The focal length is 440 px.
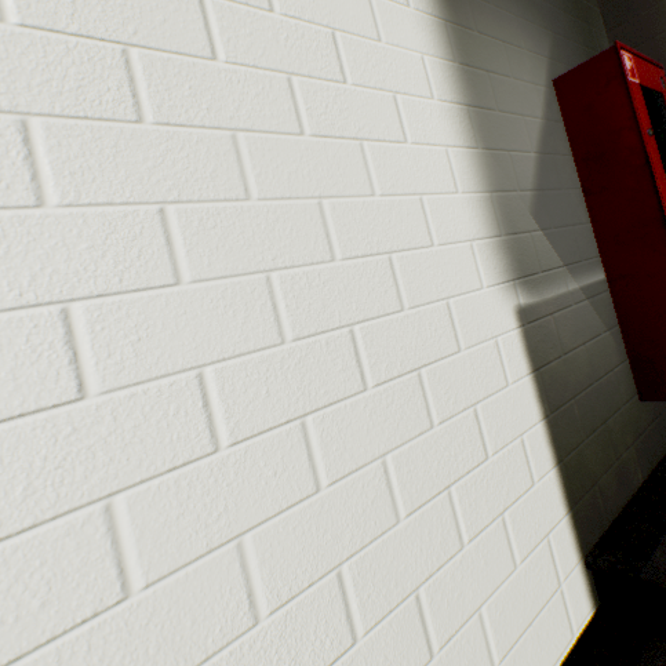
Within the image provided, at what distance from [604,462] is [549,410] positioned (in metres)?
0.44

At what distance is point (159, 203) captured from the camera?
855 millimetres

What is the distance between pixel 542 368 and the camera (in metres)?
1.64

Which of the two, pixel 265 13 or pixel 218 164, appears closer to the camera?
pixel 218 164

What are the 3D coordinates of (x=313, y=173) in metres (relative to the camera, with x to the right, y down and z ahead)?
(-0.05, -0.41, 1.10)

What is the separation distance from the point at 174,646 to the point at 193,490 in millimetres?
246

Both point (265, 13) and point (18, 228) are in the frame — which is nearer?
point (18, 228)

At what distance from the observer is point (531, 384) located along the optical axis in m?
1.58

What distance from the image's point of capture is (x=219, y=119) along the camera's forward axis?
0.95 m

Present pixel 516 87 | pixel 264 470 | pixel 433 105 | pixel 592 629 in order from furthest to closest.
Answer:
pixel 516 87 > pixel 592 629 > pixel 433 105 > pixel 264 470

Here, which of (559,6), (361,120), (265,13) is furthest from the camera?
(559,6)

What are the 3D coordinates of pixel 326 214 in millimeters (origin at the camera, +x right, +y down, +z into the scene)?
(-18, -308, 1108)

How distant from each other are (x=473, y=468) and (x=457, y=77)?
53.2 inches

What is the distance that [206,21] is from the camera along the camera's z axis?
96cm

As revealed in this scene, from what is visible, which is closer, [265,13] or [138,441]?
[138,441]

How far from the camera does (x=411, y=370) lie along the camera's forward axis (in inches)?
48.3

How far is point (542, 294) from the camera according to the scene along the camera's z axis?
5.62 ft

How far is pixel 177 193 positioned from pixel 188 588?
0.74 metres

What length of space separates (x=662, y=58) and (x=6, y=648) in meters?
3.64

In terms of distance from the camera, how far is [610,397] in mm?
1940

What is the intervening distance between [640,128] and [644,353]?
100 centimetres

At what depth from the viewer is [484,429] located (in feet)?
4.56

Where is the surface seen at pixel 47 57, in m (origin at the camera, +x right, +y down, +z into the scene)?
(-0.52, -0.50, 0.76)
